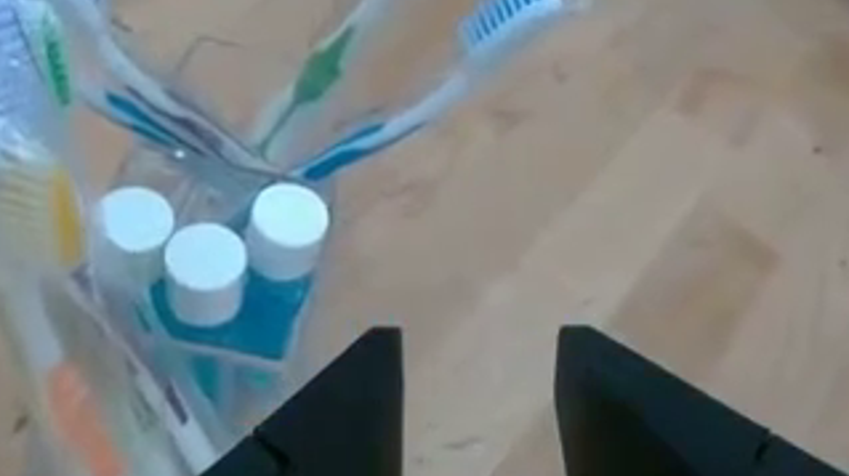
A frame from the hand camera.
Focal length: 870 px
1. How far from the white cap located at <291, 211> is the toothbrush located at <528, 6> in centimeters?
8.8 centimeters
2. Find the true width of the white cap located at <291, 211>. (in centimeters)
2.1 centimeters
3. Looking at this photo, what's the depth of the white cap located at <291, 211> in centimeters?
25.0 centimeters
